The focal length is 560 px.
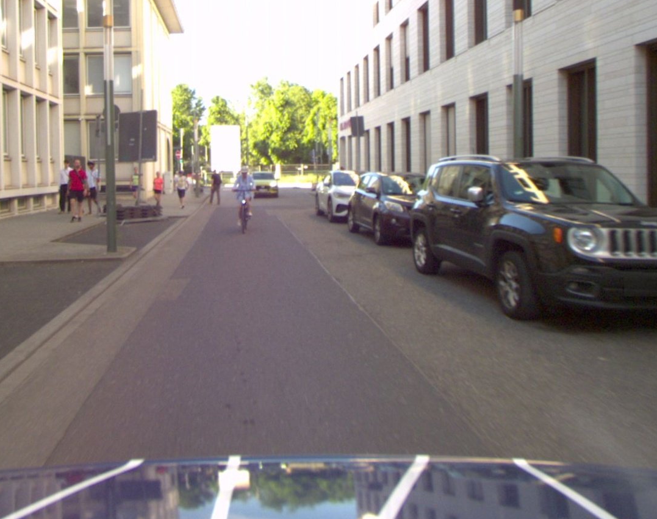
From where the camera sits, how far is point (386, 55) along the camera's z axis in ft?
86.5

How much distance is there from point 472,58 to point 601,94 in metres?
6.35

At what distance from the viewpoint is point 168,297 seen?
24.7ft

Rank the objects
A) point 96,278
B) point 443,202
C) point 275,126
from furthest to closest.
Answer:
point 275,126, point 96,278, point 443,202

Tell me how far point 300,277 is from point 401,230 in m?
2.95

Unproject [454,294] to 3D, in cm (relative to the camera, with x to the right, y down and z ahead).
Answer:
(158, 41, 786)

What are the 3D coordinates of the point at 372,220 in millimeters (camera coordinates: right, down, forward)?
(831, -864, 12051)

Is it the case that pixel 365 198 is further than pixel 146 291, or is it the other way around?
pixel 365 198

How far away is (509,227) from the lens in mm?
6146

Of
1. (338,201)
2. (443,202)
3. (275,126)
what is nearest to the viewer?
(443,202)

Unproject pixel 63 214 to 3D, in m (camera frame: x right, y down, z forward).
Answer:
(-8.92, -1.43, 17.40)

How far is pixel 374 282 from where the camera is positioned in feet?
27.8

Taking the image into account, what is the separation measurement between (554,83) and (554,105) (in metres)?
0.49

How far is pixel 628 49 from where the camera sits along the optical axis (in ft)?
35.1

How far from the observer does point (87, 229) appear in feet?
47.3

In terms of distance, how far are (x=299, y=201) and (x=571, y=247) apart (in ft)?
77.3

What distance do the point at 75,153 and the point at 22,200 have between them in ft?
34.7

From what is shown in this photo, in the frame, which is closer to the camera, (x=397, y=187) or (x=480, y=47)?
(x=397, y=187)

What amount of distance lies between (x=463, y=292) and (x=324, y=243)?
5.26 meters

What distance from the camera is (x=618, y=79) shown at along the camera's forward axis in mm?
11040

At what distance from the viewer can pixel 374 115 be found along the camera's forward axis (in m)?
29.1

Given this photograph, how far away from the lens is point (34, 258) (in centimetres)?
959

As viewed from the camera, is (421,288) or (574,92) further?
(574,92)
